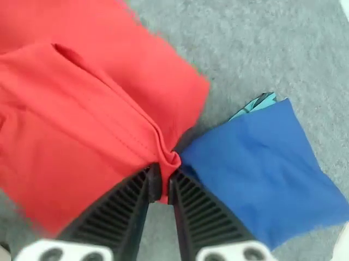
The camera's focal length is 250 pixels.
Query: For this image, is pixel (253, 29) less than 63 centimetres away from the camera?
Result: Yes
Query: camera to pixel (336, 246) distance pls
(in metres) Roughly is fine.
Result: 0.44
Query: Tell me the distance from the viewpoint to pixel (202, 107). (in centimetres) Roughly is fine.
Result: 28
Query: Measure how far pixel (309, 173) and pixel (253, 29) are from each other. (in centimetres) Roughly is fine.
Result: 19
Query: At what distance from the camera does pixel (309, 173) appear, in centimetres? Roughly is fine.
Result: 28
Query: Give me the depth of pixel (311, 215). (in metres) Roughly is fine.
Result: 0.27
